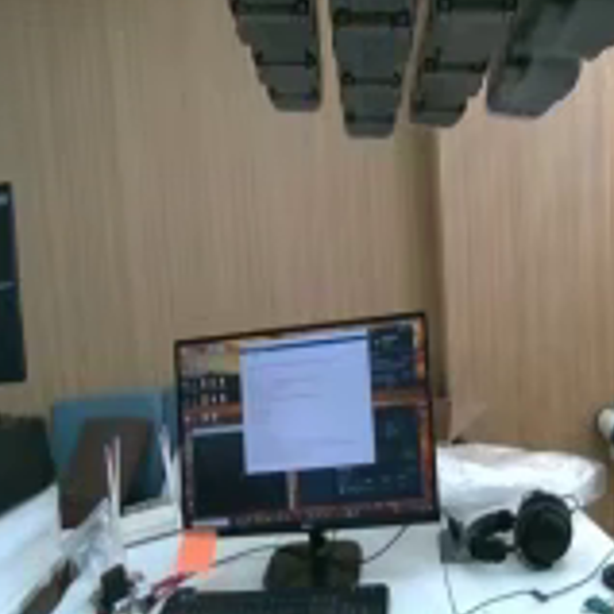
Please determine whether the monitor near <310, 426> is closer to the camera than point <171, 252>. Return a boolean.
true
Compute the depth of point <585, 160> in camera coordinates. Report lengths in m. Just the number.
2.59
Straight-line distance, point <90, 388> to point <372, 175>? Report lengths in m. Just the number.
1.74
